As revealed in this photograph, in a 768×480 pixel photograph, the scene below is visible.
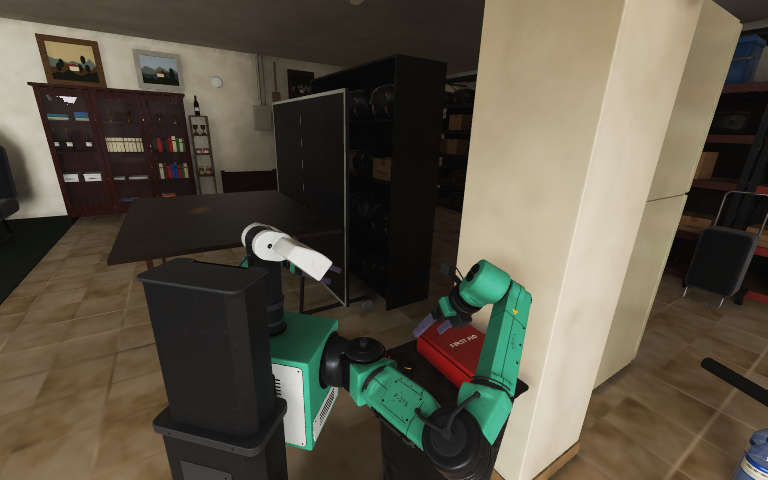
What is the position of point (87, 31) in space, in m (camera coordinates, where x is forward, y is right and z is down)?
(4.485, -4.051, -2.849)

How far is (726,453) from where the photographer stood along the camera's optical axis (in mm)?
1492

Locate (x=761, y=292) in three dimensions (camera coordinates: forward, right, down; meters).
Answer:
(2.917, 3.355, 0.467)

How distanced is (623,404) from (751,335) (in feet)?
5.22

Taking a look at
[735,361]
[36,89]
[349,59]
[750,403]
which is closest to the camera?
[750,403]

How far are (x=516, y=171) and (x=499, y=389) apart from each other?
2.412ft

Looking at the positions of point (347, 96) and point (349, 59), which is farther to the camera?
point (349, 59)

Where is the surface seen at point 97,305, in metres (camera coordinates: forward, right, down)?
(2.525, -2.204, 0.504)

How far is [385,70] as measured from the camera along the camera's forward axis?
98.33 inches

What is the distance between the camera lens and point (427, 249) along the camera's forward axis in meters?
2.63

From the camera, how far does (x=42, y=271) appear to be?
3.06 meters

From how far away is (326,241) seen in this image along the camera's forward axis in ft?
7.73

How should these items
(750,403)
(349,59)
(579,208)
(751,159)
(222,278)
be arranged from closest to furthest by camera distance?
(222,278), (579,208), (750,403), (751,159), (349,59)

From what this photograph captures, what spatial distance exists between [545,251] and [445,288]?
80.43 inches

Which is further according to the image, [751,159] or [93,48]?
[93,48]

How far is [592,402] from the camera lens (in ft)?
5.76

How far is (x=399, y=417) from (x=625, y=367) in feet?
7.08

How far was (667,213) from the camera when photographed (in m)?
1.64

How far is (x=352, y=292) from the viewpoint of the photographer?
2.86 metres

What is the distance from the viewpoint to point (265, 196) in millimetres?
2915

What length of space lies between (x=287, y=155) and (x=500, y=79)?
2182mm

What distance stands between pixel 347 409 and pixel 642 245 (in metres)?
1.66

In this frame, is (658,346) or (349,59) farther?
(349,59)
